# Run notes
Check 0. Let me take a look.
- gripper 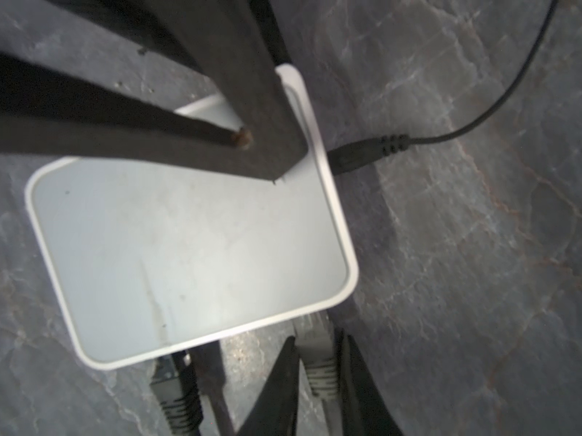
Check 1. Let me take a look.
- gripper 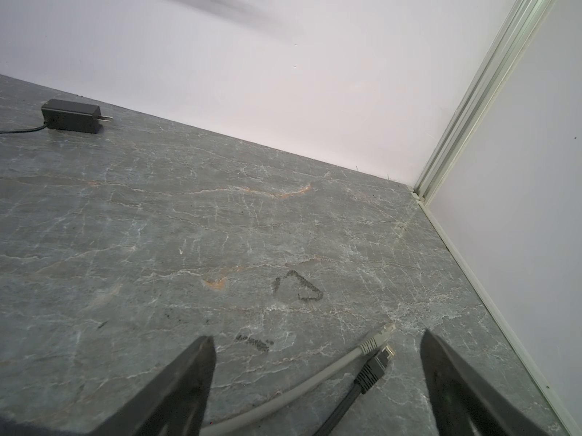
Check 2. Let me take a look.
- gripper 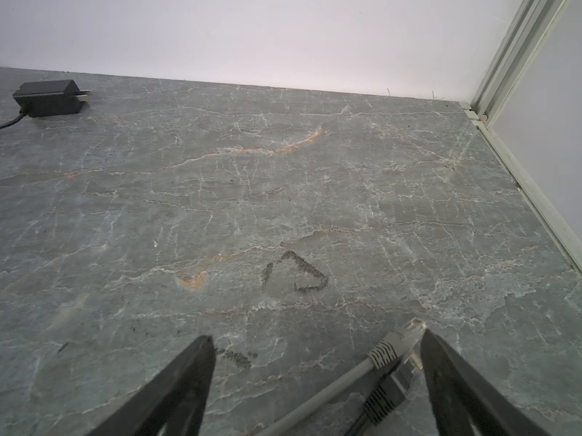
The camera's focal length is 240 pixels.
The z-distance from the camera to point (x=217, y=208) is 9.2 inches.
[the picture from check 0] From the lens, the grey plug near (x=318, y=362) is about 3.4 inches away.
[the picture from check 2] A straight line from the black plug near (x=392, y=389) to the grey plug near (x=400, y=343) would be 0.9 inches long.
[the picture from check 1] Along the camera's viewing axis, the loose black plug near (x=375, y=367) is 7.4 inches out.
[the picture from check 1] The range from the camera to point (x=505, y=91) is 14.6 inches.
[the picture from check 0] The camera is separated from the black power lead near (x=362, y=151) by 3.3 inches.
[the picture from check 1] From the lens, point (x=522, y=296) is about 12.0 inches away.
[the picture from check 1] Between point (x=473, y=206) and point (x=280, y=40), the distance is 17.0 inches.
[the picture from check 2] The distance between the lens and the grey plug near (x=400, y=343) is 5.8 inches.
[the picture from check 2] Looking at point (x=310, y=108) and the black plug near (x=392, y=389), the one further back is point (x=310, y=108).
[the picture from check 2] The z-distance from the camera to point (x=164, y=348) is 6.5 inches.
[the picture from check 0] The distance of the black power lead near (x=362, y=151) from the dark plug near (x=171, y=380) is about 4.2 inches.
